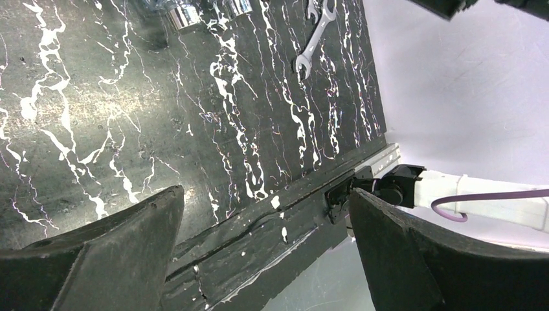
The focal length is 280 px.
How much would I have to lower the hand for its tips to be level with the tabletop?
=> 8.7 inches.
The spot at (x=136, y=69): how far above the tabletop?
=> 0.0 inches.
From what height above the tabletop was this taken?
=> 13.0 inches.
